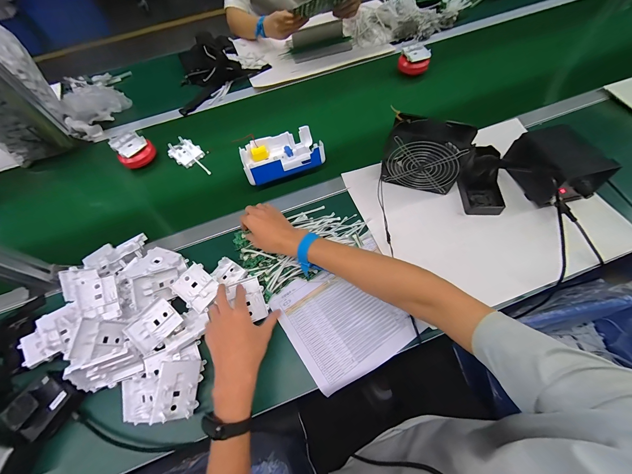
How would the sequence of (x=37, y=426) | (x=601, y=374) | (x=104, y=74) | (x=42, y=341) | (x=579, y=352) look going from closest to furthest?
(x=601, y=374), (x=579, y=352), (x=37, y=426), (x=42, y=341), (x=104, y=74)

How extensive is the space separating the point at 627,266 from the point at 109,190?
5.876 feet

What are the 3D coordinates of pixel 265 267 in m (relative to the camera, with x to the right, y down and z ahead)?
(-0.098, 0.060, 0.521)

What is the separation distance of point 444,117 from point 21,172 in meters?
1.669

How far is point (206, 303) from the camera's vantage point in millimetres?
484

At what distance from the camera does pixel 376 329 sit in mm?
469

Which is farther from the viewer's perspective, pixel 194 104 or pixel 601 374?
pixel 194 104

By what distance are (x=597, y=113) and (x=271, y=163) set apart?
80.6 centimetres

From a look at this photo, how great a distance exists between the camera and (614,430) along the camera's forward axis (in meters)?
0.209

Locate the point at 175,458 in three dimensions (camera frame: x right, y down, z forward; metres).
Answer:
(-0.346, 0.548, 0.659)

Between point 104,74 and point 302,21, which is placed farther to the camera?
point 104,74

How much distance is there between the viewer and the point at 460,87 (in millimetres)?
1249

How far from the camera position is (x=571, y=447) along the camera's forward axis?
21.6 centimetres

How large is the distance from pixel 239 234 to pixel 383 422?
1.867 feet

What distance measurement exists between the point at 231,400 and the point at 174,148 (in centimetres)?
62.0

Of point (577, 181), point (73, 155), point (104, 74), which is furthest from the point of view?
point (104, 74)

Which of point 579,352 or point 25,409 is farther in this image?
point 25,409

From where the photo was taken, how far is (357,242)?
537mm

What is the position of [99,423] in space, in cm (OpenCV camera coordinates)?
(-35.0, 30.2, 43.2)

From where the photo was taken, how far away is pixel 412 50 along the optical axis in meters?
0.752

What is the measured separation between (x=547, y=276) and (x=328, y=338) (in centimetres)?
44.5

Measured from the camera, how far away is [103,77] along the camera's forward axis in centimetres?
85.1

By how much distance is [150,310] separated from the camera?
46.1cm
